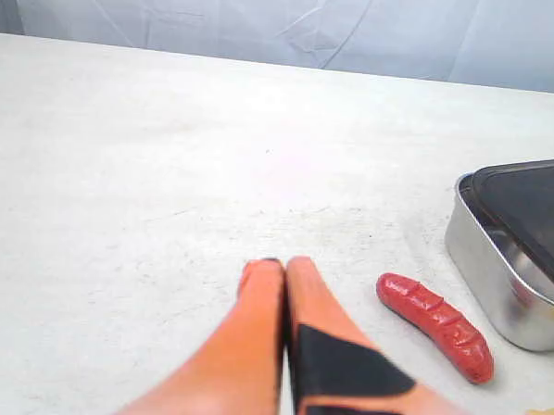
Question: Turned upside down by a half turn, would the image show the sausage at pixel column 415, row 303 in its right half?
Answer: No.

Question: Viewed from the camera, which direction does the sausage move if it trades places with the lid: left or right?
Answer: Right.

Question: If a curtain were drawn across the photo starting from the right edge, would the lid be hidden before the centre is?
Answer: Yes.

